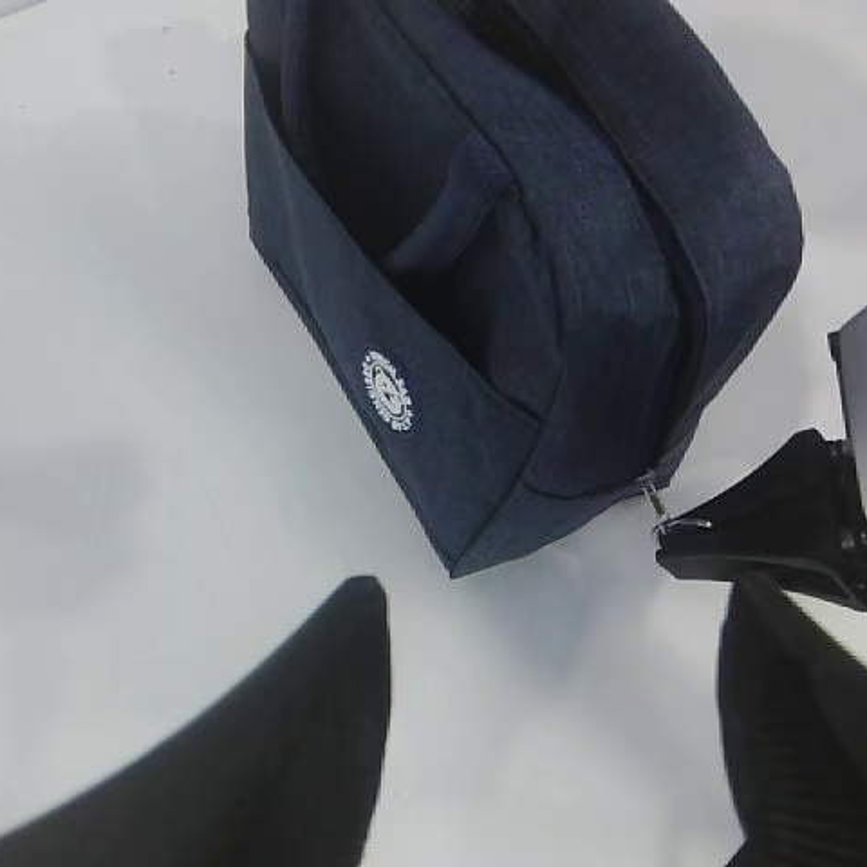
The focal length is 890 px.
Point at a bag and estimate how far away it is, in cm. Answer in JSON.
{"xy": [515, 351], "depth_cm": 25.4}
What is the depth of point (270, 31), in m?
0.306
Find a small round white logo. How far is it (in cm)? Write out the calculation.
Position in the image: (387, 389)
Edges: (368, 352), (407, 430)
Span in pixels = √((407 − 368)² + (430 − 352)²) = 87 px
Real span ≈ 3.2 cm
Depth = focal length × real span / span in pixels = 890 × 3.2 / 87 = 32.7 cm
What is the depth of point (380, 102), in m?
0.278
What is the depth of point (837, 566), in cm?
23.1
